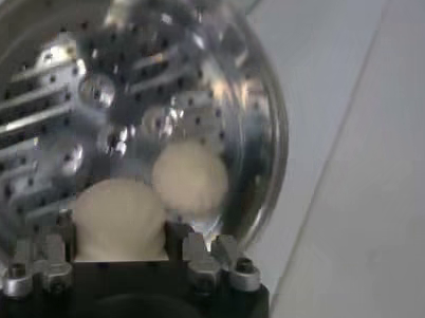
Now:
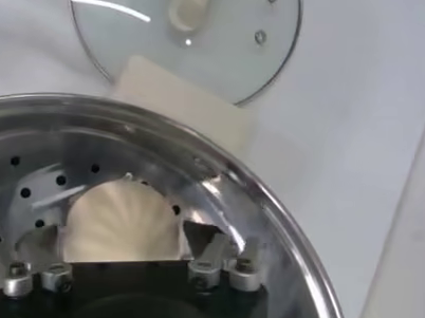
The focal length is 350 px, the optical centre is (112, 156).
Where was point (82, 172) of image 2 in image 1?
[128, 31]
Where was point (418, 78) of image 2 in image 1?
out of view
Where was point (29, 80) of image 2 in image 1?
hidden
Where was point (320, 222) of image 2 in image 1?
[294, 105]
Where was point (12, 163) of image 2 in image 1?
[84, 25]
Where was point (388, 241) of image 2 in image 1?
[345, 120]
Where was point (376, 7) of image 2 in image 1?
out of view
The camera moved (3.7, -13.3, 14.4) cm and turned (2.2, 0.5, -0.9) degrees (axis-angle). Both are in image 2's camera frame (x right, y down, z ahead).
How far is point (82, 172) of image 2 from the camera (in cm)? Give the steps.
Same point in image 1: (128, 31)
Lens distortion: small
With the camera's turn undone = (128, 31) rotated by (-2.2, -0.5, 0.9) degrees = (127, 46)
Disparity in y = 46 - 172 = -126 px
Pixels from centre = 46 - 156 = -110 px
Depth = (focal length * move down - pixels from centre * move ahead) / disparity = (350 * (-13.3) - (-110) * 14.4) / (-126) = (-4655 - (-1584)) / (-126) = -3071 / (-126) = 24.4 cm
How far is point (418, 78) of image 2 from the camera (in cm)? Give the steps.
Same point in image 1: out of view, so can't triangulate
Depth by eye ~ 44.6 cm
